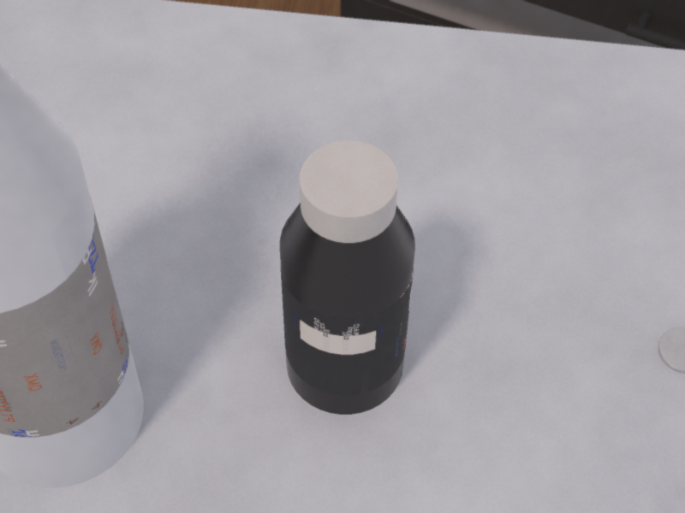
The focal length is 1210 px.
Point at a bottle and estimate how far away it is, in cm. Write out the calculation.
Location: (346, 280)
Endpoints: (281, 277), (412, 277)
Size in the image = 412 - 281 = 131 px
True size ≈ 4.3 cm
Depth = focal length * true size / size in the image = 1210 * 4.3 / 131 = 39.7 cm
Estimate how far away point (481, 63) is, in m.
0.551
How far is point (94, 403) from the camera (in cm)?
39.7
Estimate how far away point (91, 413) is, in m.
0.400
